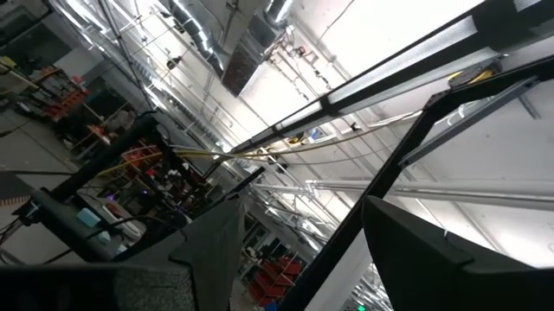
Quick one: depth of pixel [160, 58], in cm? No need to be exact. around 495 cm
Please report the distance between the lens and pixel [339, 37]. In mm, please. around 2549 mm
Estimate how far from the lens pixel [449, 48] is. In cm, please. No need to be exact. around 110 cm
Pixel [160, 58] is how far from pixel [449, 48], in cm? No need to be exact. around 494 cm
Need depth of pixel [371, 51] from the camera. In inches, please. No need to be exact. around 94 in
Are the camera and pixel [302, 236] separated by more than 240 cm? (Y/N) Y
